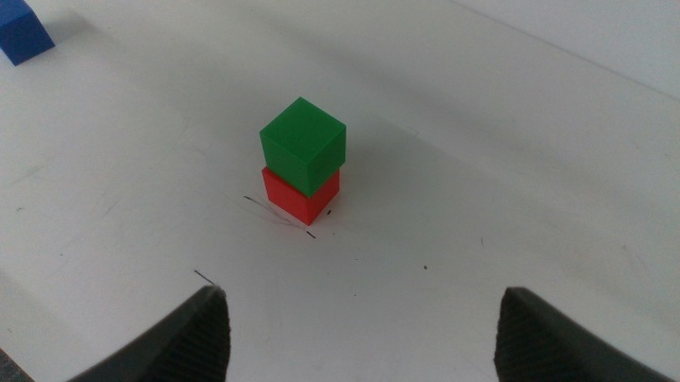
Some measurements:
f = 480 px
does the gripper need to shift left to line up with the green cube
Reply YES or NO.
YES

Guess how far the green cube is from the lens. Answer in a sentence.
Its depth is about 14.6in.

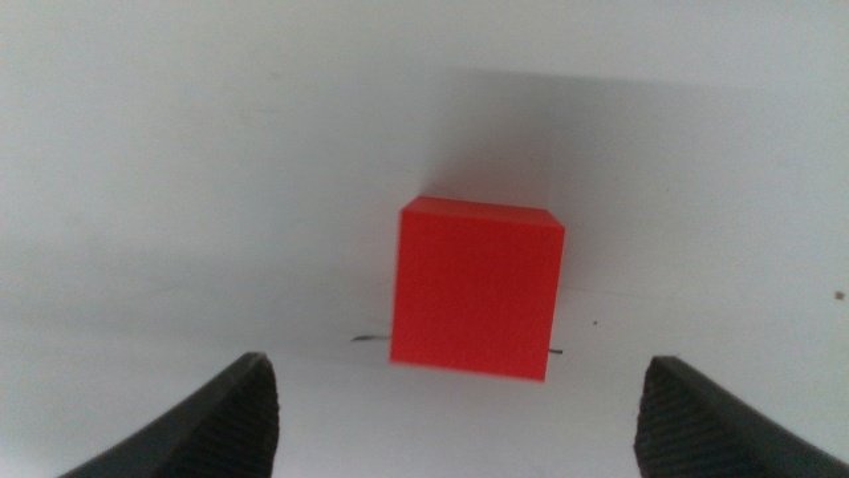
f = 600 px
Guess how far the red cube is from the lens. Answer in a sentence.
Its depth is about 6.7in.

